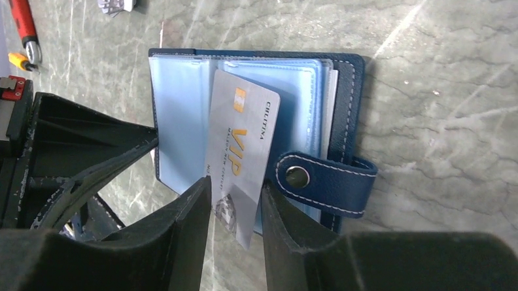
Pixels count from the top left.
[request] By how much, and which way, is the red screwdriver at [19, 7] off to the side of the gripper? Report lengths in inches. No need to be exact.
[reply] Left 12 in.
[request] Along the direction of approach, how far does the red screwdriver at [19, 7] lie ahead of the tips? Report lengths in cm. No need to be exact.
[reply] 31 cm.
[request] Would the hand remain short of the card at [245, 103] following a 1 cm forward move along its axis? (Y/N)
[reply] Y.
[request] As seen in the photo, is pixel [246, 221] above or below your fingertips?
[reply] Below.
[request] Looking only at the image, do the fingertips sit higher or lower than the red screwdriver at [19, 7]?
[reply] Lower.
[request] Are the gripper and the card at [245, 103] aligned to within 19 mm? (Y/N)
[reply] N.
